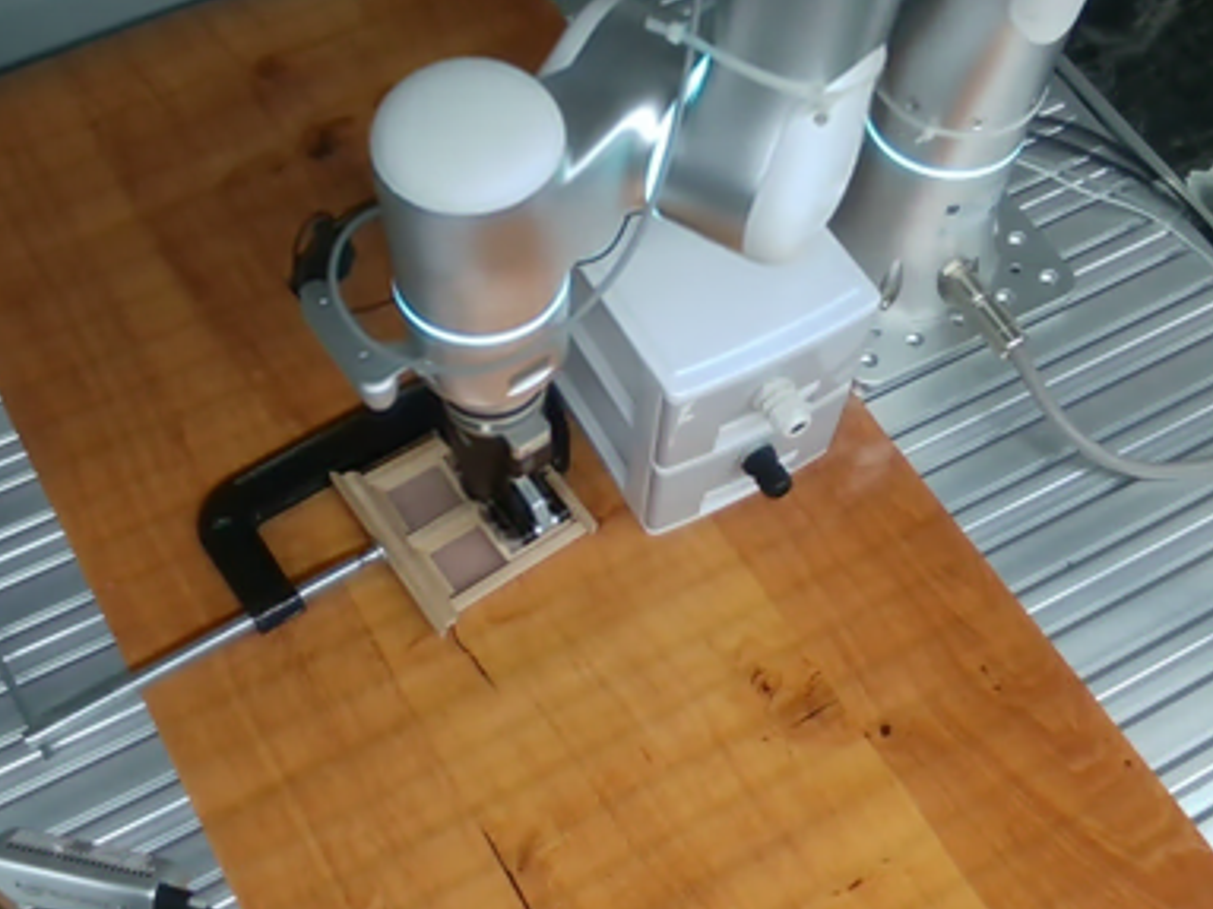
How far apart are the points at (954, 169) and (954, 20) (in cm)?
13.1
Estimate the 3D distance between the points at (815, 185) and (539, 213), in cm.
14.1
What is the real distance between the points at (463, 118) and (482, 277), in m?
0.099
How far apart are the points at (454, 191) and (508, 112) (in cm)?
4.5
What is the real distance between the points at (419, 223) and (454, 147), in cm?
5.8
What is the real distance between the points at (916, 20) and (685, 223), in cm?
33.2
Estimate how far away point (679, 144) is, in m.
0.752
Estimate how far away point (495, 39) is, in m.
0.689
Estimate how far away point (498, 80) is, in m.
0.677
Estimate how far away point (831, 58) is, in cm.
70.3
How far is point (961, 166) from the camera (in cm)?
107.4
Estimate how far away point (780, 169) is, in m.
0.733
